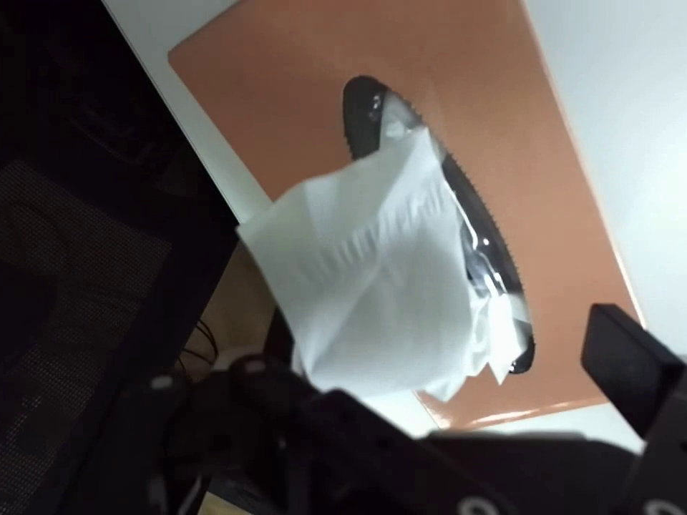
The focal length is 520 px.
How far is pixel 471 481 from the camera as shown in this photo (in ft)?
0.242

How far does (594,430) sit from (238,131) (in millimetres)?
412

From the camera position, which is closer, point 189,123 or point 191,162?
point 189,123

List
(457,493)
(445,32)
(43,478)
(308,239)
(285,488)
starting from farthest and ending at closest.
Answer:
(43,478)
(445,32)
(308,239)
(285,488)
(457,493)

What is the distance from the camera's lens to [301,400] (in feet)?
0.319

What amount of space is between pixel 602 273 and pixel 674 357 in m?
0.086

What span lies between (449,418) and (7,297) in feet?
1.178

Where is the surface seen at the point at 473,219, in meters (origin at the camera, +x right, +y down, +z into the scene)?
(0.050, -0.014, 0.202)

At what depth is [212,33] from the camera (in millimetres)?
180

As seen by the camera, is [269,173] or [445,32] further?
[269,173]

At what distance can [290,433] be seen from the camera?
0.309 ft

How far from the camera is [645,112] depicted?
28.7 cm

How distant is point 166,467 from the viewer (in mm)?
88

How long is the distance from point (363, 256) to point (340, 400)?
5.4 centimetres

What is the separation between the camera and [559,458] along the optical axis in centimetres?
9.0

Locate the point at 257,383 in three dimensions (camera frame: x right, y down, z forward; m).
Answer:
(-0.018, 0.026, 0.109)

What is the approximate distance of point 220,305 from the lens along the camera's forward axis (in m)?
1.542

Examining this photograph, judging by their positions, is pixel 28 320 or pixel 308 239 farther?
pixel 28 320

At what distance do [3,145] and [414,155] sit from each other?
408 millimetres

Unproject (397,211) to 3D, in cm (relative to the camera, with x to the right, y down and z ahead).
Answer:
(1.5, -1.3, 14.6)

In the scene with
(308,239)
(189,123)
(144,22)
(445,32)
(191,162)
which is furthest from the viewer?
(191,162)

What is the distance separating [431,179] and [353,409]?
8.3 centimetres

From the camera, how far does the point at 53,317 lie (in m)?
0.435
